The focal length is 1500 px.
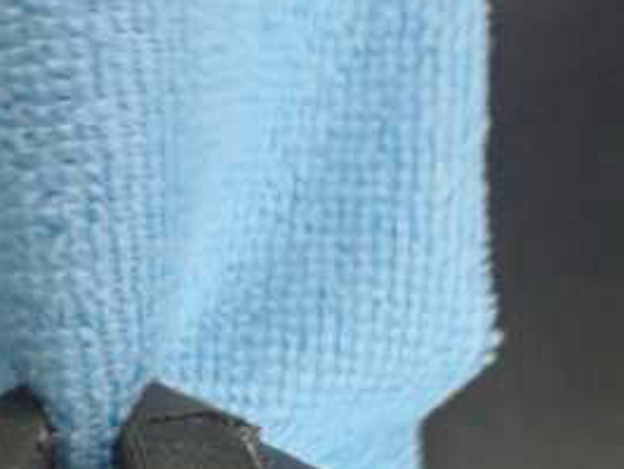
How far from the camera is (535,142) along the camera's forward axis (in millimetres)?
278

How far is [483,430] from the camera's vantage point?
0.282 m

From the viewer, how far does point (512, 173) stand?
10.94 inches

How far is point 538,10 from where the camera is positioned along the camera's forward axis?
275mm

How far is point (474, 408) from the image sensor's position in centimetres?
28.1

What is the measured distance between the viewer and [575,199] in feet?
0.916

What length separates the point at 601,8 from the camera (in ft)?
0.907

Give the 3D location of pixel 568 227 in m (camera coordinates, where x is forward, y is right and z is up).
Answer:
(0.280, 0.046, 0.001)

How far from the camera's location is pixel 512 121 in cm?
27.7

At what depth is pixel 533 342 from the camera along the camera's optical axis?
0.281 metres

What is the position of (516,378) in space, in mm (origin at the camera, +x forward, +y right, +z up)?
(282, 37, -27)

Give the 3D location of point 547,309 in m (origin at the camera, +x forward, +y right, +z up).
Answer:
(0.281, 0.043, -0.014)
